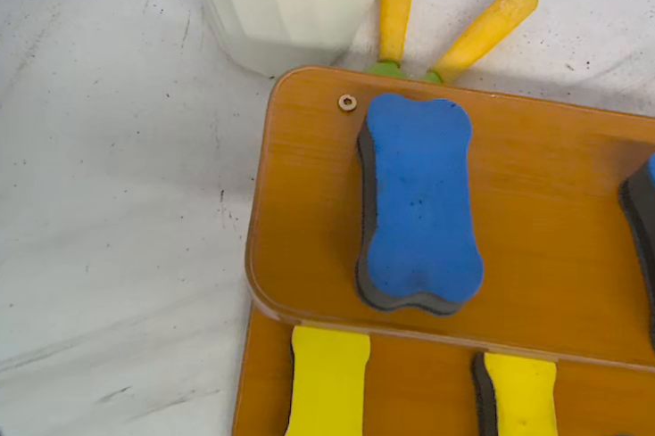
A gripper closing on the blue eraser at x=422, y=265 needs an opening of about 35 mm.
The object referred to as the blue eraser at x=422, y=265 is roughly 68 mm long.
